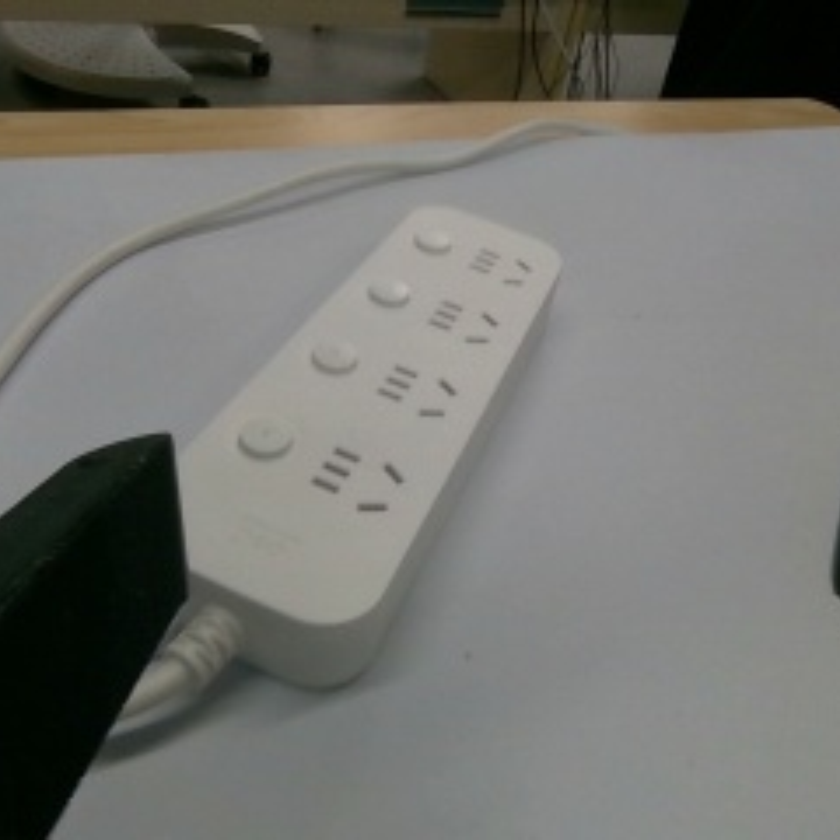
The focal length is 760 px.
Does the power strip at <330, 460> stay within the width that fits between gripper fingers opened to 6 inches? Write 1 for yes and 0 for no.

1

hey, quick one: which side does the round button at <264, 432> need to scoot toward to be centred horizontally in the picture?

right

